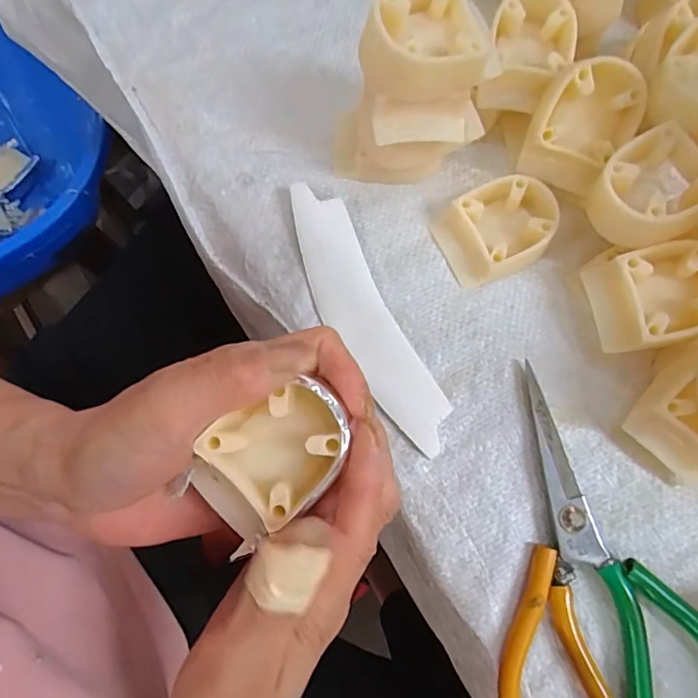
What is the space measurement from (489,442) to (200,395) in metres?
0.152

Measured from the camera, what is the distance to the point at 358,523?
0.172m

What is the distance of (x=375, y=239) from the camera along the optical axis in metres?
0.279

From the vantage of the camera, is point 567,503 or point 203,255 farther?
point 203,255

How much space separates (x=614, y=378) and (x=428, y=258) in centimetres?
11.8

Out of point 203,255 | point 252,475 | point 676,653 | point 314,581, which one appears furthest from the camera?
point 203,255

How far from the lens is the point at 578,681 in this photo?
0.226 meters

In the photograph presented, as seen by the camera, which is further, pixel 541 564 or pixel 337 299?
pixel 337 299

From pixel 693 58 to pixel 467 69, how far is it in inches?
4.32

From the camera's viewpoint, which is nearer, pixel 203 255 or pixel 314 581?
pixel 314 581

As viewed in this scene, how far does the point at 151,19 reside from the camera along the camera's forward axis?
30.8 cm

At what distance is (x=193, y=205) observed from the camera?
292 millimetres

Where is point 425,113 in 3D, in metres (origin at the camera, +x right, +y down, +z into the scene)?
(0.037, -0.112, 0.239)

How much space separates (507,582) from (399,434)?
3.35 inches

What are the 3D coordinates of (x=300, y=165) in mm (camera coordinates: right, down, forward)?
(-28, -106, 288)

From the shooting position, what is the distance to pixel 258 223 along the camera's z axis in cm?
28.0

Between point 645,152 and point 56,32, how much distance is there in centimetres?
35.6

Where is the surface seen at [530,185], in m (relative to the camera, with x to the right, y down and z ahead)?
(0.098, -0.088, 0.268)

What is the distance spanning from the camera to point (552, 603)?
0.231m

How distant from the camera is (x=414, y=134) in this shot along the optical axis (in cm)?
24.5

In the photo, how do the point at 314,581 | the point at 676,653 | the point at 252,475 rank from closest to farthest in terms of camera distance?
the point at 314,581 < the point at 252,475 < the point at 676,653

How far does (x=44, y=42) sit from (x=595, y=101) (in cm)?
34.9

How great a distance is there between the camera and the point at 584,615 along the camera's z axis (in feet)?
0.765
